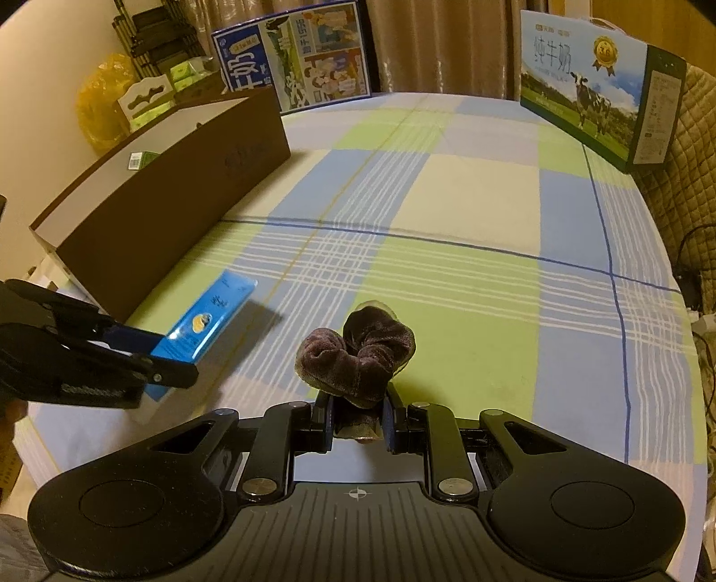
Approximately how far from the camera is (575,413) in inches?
6.93

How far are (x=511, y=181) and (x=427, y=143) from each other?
137 millimetres

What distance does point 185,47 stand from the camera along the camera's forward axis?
131.2 cm

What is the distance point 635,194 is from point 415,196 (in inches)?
11.63

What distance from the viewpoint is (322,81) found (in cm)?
53.7

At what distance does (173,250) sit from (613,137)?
0.581 metres

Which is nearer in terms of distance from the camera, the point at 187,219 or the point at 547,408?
the point at 547,408

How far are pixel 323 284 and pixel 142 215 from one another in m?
0.202

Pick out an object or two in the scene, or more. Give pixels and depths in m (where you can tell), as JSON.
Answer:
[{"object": "plum velvet scrunchie", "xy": [358, 353]}, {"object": "dark brown box", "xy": [156, 215], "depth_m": 0.292}]

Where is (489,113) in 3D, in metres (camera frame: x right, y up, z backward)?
(0.223, 0.334, -0.471)

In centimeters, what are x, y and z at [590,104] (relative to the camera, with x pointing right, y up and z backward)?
(33.2, 29.3, -32.7)

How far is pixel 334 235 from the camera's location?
0.320m

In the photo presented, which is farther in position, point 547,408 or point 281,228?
point 281,228

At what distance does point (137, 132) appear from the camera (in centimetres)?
40.6

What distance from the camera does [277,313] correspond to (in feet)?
0.882

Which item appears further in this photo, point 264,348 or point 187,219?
point 187,219

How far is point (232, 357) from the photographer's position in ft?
0.810

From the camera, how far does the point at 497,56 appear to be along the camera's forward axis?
0.969 metres
